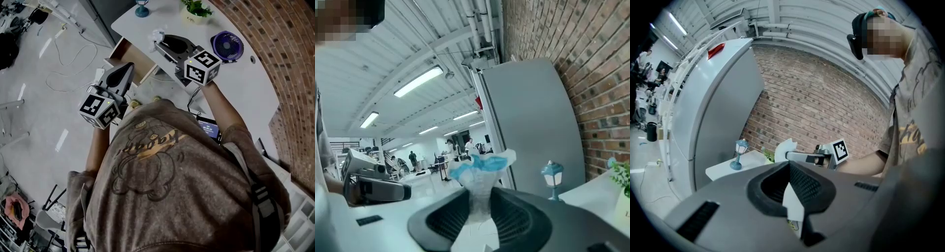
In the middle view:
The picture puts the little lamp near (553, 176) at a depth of 228 mm.
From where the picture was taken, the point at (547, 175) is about 242 mm away.
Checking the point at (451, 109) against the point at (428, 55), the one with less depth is the point at (428, 55).
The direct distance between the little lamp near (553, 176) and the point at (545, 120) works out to 364 mm.
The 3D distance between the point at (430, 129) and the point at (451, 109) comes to 1252 mm.
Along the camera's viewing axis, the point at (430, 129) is 4130 mm out.
